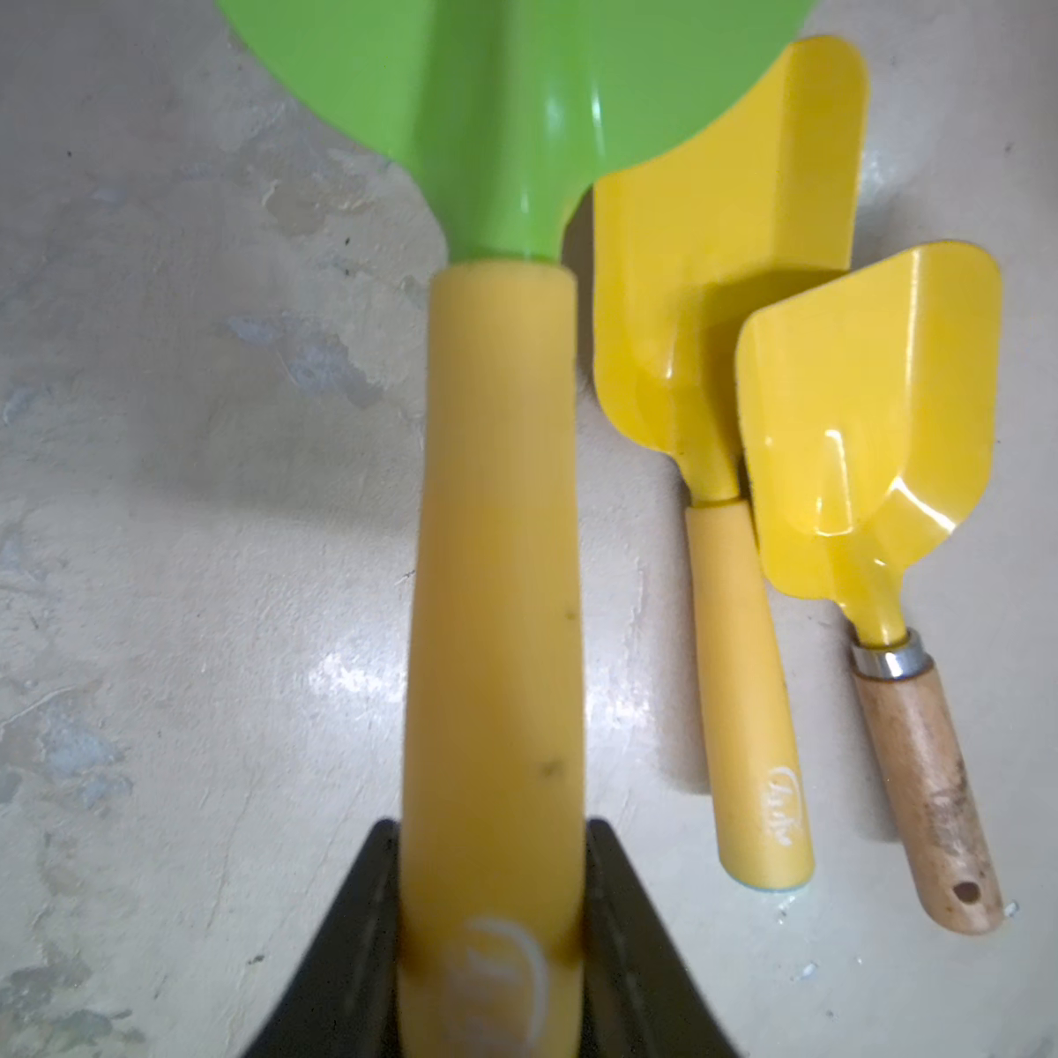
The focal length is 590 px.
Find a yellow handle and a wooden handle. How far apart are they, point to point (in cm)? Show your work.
Yellow handle: pixel (765, 853), depth ≈ 15.9 cm
Wooden handle: pixel (906, 714), depth ≈ 17.0 cm
Difference across the image ≈ 5.6 cm
Depth difference = 17.0 - 15.9 = 1.1 cm
Total distance = √(difference across the image² + depth difference²) = √(5.6² + 1.1²) = 5.7 cm
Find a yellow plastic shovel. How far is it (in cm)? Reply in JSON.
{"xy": [866, 365], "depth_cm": 15.0}
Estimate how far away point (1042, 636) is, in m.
0.196
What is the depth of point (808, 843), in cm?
16.0
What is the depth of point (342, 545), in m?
0.158
